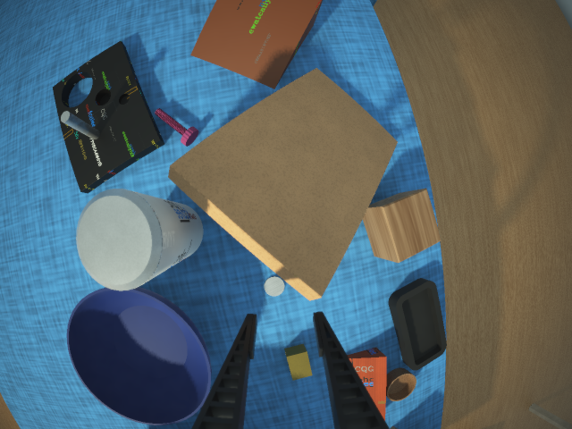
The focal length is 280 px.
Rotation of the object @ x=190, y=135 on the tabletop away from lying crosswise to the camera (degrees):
38
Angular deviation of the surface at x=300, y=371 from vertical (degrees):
90
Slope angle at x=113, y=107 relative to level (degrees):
0
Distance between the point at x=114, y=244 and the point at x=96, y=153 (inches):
6.6
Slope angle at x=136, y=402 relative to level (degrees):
64
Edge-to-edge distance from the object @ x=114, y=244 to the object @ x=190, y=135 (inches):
2.1
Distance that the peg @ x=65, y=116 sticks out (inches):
2.2
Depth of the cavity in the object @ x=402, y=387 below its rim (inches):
0.6
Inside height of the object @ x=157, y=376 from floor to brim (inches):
1.9
